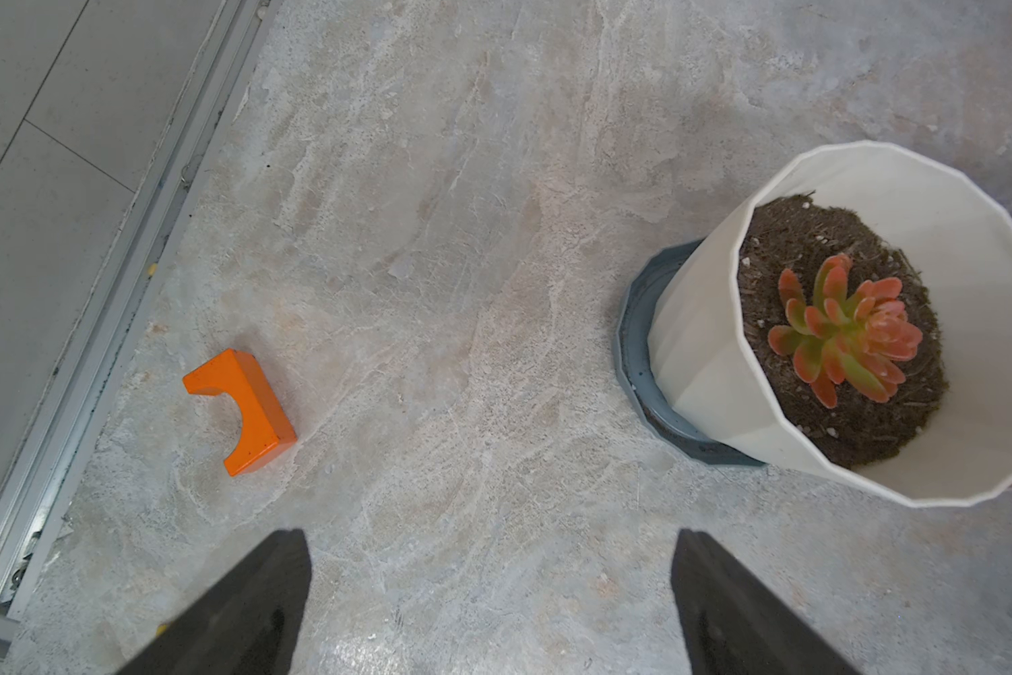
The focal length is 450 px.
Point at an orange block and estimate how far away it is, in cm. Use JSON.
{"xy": [240, 411], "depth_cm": 24.9}
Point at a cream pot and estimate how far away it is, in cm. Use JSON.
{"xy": [698, 370], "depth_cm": 21.0}
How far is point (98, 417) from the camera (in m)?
0.271
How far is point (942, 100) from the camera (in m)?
0.361
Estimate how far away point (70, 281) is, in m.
0.303
